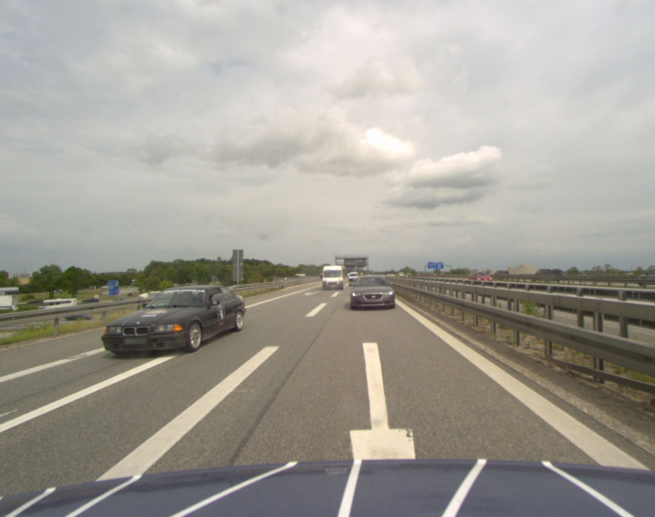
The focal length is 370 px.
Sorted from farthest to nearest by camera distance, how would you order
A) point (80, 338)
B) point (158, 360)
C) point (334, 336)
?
point (80, 338) > point (334, 336) > point (158, 360)

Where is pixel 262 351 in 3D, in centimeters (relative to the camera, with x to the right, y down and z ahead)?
(-141, 206, 813)

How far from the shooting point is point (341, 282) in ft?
116

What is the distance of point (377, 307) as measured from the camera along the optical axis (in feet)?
56.7

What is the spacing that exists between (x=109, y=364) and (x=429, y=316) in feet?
33.8

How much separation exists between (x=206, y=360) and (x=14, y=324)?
5910mm

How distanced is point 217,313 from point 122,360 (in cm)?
209

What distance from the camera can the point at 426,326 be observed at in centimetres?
1087

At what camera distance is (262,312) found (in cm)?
1685

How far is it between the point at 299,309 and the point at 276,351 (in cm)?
929

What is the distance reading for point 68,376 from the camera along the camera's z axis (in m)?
6.84

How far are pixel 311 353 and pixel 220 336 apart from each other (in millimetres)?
3735

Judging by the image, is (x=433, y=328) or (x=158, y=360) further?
(x=433, y=328)

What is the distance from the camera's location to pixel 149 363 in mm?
7497

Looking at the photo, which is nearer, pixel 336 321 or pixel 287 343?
pixel 287 343

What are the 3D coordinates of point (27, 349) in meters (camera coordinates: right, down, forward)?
(-7.52, 2.35, 9.87)

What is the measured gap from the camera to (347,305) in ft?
60.4

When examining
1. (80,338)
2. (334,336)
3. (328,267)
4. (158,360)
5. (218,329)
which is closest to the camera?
(158,360)

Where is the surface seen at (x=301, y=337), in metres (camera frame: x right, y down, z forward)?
(-0.67, 2.12, 9.72)

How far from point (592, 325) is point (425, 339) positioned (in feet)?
14.8

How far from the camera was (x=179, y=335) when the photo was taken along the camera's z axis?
735 centimetres

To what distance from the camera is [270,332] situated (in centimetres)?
1078

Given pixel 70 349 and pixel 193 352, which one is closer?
pixel 193 352
